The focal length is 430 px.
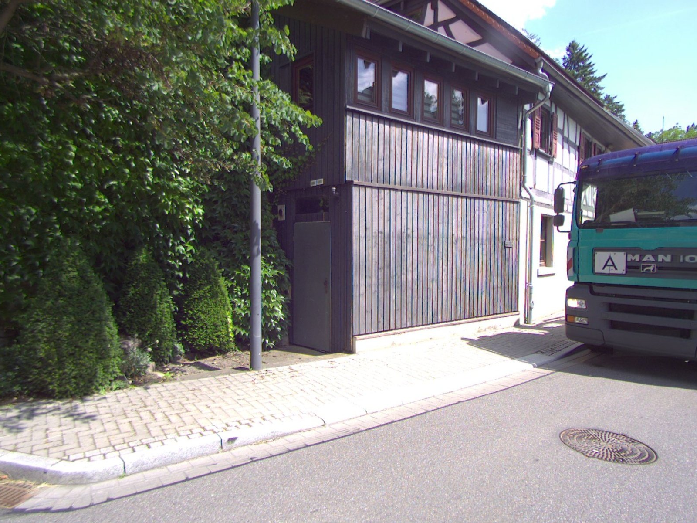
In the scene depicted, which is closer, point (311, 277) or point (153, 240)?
point (153, 240)

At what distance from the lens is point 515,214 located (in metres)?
9.02

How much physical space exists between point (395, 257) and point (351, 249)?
96cm

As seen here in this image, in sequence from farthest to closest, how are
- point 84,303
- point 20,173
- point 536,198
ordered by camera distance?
point 536,198
point 20,173
point 84,303

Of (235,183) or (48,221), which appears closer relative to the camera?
(48,221)

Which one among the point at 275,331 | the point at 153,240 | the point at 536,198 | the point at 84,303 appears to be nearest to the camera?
the point at 84,303

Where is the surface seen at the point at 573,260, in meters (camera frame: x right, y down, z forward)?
(3.52, -0.01, 6.85)

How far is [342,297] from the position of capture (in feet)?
21.7

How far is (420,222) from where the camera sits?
738cm

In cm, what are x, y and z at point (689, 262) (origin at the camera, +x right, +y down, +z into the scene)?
(445, 1, 575)

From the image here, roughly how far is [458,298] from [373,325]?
2153 millimetres

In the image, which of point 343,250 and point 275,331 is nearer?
point 343,250

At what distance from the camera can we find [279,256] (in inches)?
293

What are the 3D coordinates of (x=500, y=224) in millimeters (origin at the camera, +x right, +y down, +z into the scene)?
(3057, -722, 8761)

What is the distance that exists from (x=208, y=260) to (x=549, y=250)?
8.36 m

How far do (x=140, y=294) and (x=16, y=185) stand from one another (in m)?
2.02

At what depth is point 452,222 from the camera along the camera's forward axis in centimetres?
792

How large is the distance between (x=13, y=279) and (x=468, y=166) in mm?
7441

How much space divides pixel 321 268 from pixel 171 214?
2.46 metres

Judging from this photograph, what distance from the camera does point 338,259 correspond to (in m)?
6.61

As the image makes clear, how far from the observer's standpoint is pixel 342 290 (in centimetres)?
655

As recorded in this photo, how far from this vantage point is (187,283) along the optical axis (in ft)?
20.4

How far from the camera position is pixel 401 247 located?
7079 millimetres
